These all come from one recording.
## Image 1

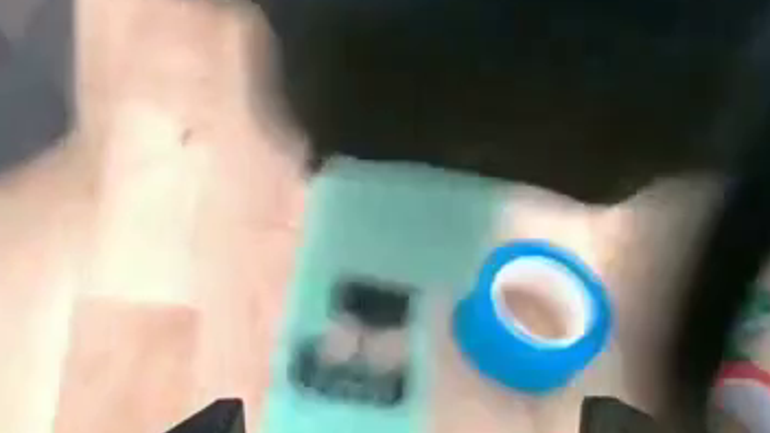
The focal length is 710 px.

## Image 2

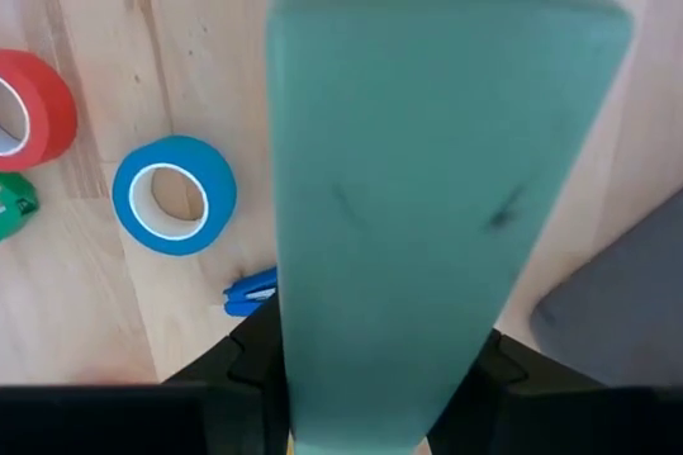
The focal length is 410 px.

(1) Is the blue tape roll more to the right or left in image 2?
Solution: left
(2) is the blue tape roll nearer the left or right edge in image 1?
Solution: right
